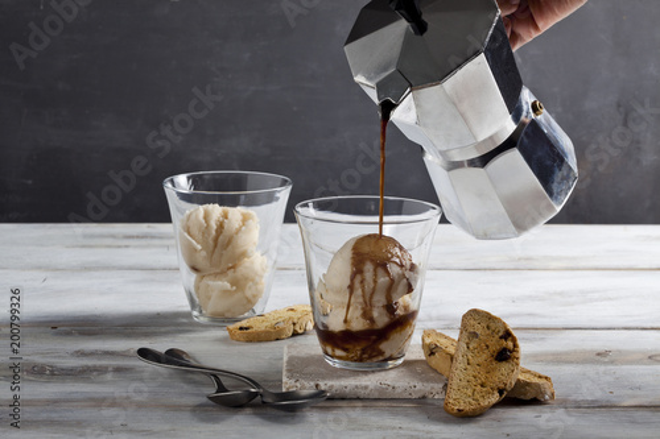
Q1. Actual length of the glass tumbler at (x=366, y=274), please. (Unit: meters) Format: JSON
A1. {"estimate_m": 0.100}

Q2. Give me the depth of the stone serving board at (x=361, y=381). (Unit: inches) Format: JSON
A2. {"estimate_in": 26.7}

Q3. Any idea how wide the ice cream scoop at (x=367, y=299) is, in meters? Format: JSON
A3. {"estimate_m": 0.059}

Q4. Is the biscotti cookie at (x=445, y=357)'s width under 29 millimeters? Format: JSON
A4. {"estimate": false}

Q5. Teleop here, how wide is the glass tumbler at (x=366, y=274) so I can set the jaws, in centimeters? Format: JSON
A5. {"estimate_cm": 6.8}

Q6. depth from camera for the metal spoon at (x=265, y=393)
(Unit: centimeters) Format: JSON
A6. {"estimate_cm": 66.3}

